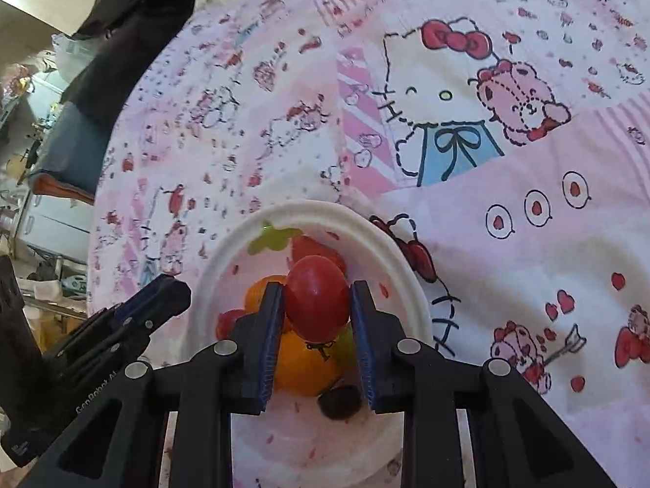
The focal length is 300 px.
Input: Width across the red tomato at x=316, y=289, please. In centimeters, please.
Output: 2.5 cm, roughly.
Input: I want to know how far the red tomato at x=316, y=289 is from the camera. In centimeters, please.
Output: I'd estimate 10.9 cm.
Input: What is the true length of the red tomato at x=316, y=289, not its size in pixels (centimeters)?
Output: About 3.5 cm.
